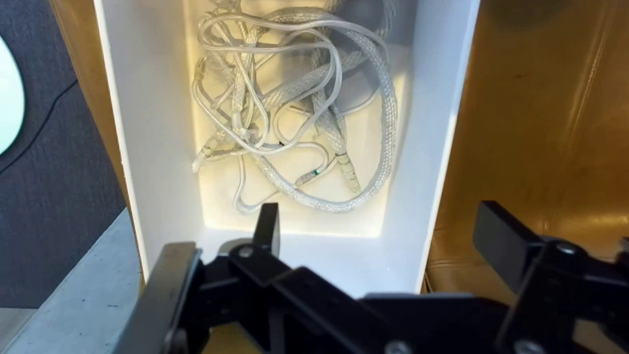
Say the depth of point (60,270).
1387mm
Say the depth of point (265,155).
475mm
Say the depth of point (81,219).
1311mm
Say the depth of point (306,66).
442mm
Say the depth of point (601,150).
513mm
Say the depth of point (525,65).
463mm
